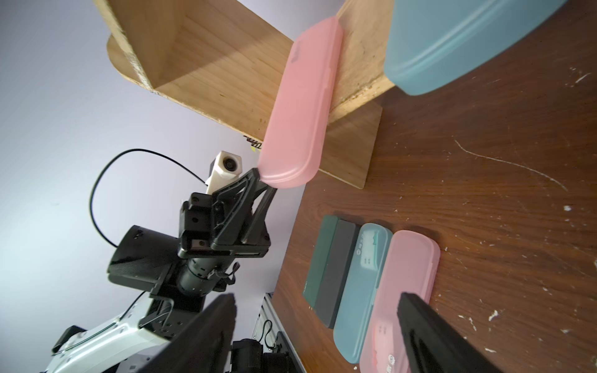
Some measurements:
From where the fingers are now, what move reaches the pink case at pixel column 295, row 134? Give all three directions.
It needs 1.5 centimetres left, 3.9 centimetres up and 15.1 centimetres forward.
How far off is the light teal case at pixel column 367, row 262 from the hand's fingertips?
Close to 31.4 centimetres.
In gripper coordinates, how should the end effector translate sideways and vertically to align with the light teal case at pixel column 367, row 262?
The in-plane displacement from the gripper axis to the light teal case at pixel column 367, row 262 amounts to 10.5 centimetres right and 19.5 centimetres down.
